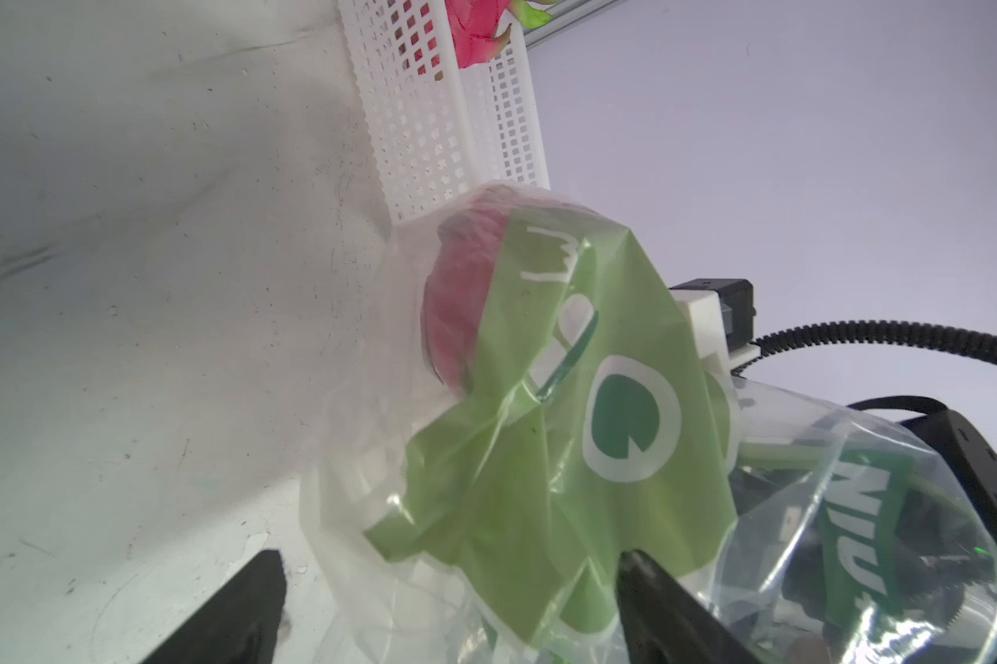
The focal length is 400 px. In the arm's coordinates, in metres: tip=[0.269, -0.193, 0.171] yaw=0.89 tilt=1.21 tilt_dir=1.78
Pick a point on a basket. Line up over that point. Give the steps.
Basket: at (452, 121)
Going straight down, the gripper lands at: (140, 541)
Offset right in the picture ≈ 0.094 m
Offset up in the picture ≈ 0.256 m
Picture right, in the arm's axes = (cos(yaw), sin(yaw)) = (cos(0.89), sin(0.89)) = (0.629, 0.777)
Picture up, in the arm's axes = (-sin(yaw), cos(yaw)) = (-0.777, 0.629)
Move = offset right · picture right + offset up · picture up = 0.094 · (0.629, 0.777) + 0.256 · (-0.777, 0.629) = (-0.140, 0.234) m
Target = tip + move = (0.269, -0.193) + (-0.140, 0.234) = (0.129, 0.041) m
Distance to move = √((-0.140)² + 0.234²) = 0.273 m
Already lined up (within 0.02 m)? 0.273 ≥ 0.02, so no
